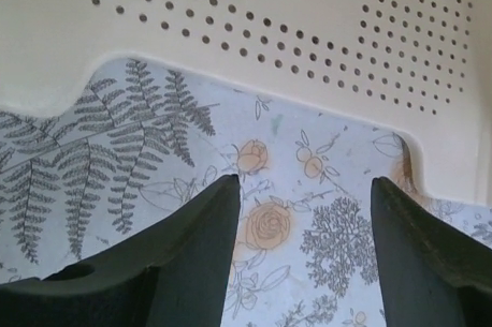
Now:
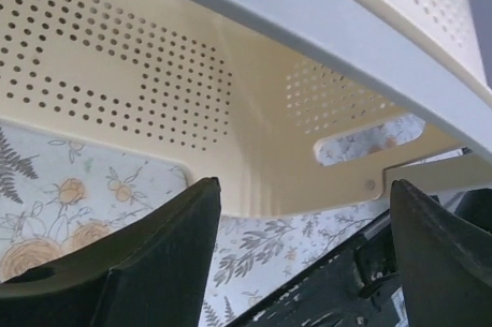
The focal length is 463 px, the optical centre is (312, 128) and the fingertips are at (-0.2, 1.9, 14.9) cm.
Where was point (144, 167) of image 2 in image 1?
[342, 135]
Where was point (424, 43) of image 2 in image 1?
out of view
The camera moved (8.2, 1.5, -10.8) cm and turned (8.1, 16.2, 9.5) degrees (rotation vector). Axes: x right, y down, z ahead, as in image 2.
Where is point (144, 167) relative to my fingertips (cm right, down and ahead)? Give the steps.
In image 1: (342, 135)
Lens distortion: small
Corrected for the turn = (342, 135) rotated by (-8.1, -16.2, -9.5) degrees = (216, 208)
Parallax in x = 216 - 144 = 72 px
Pixels from centre = 216 - 312 = -96 px
Depth = (focal length * move right - pixels from centre * move ahead) / parallax = (463 * 8.2 - (-96) * (-10.8)) / 72 = (3796.6 - 1036.8) / 72 = 2759.8 / 72 = 38.3 cm
Right of the camera = (x - centre x) * depth / focal length = (144 - 312) * 38.3 / 463 = -13.9 cm
Down from the camera = (y - centre y) * depth / focal length = (167 - 128) * 38.3 / 463 = 3.2 cm
Offset = (right, down, depth) - fingertips = (-13.9, 3.2, 38.3) - (-0.2, 1.9, 14.9) = (-13.7, 1.3, 23.4) cm
Between the fingers? no
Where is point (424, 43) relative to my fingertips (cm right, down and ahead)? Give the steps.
In image 1: out of view, so can't triangulate
Depth by eye: about 19.1 cm
Right of the camera = (x - centre x) * depth / focal length = (424 - 312) * 19.1 / 463 = 4.6 cm
Down from the camera = (y - centre y) * depth / focal length = (43 - 128) * 19.1 / 463 = -3.5 cm
Offset = (right, down, depth) - fingertips = (4.6, -3.5, 19.1) - (-0.2, 1.9, 14.9) = (4.8, -5.4, 4.2) cm
Between the fingers? no
